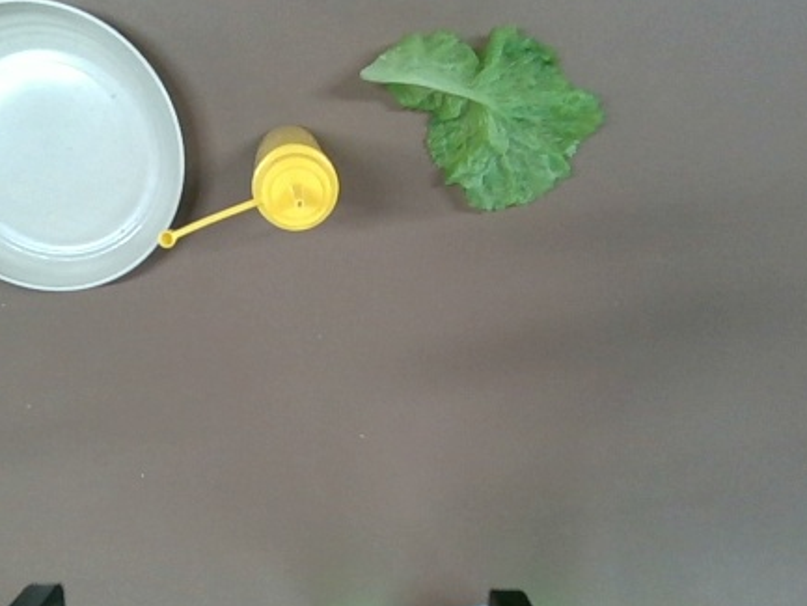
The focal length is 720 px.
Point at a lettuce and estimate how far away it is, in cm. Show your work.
Pixel: (509, 122)
Edges: (436, 34), (556, 184)
Size in pixels = sqrt((556 - 436)^2 + (184 - 34)^2) = 192 px
Real size ≈ 13.8 cm
Distance from the camera = focal length * real size / size in pixels = 720 * 13.8 / 192 = 51.8 cm
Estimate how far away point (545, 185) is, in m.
0.53
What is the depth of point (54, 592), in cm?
14.8
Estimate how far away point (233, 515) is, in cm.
64.3
